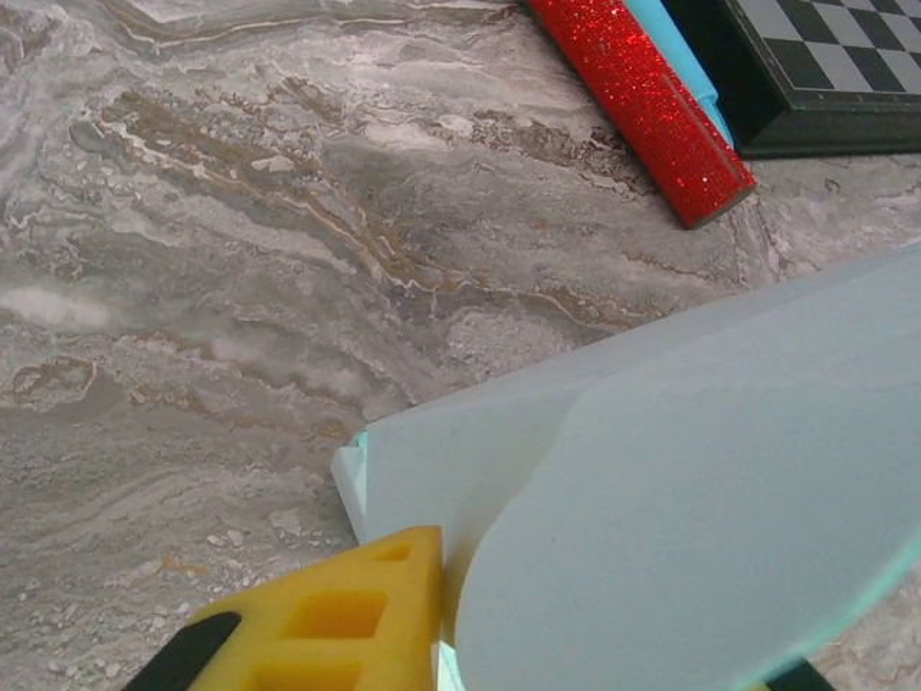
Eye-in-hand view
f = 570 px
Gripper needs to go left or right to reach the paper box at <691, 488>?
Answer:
right
